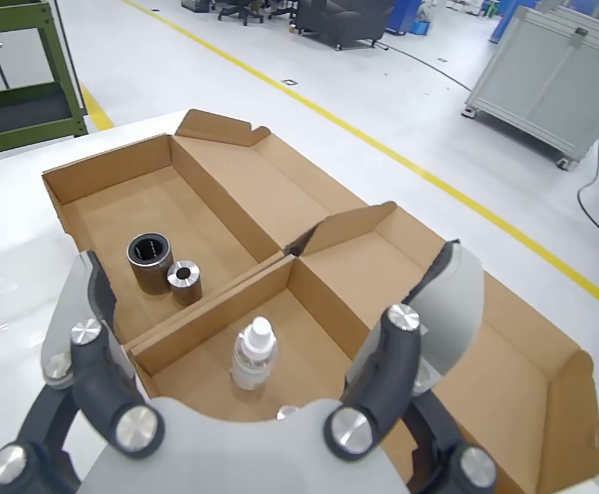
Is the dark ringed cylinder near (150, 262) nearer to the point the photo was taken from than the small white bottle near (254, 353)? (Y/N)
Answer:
N
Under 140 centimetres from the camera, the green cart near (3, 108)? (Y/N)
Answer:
Y
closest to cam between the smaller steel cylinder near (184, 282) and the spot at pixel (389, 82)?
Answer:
smaller steel cylinder near (184, 282)
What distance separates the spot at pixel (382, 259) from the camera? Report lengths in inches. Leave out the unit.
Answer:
17.3
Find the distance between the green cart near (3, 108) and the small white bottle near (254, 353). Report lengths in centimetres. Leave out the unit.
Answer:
128.5
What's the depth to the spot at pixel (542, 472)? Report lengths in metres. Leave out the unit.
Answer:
0.267
